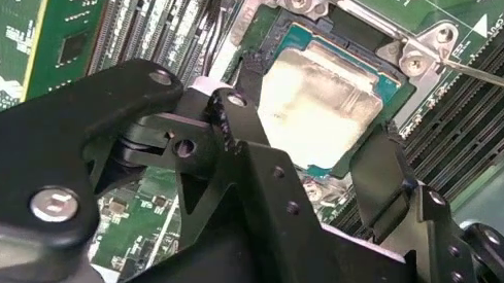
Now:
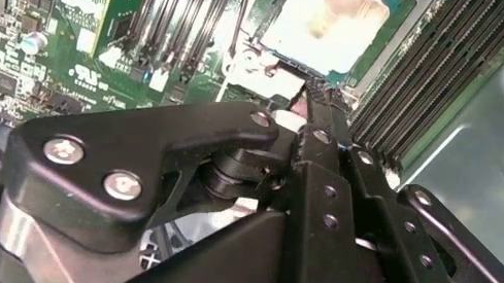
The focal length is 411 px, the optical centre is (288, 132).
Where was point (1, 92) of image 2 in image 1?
out of view
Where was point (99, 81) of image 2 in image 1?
hidden
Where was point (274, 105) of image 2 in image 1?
hidden
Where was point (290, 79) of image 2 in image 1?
hidden
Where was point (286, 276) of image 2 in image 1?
on the gripper
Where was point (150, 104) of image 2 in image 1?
hidden
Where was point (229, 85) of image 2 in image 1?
hidden
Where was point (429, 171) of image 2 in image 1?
hidden
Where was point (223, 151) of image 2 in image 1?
on the gripper
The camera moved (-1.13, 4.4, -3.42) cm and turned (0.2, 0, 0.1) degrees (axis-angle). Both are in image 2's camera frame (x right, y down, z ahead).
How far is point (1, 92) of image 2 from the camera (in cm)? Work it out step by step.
In image 1: out of view, so can't triangulate
Depth ~ 21.8 cm
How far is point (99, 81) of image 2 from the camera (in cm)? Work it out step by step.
In image 1: hidden, so can't triangulate
Depth ~ 21.4 cm
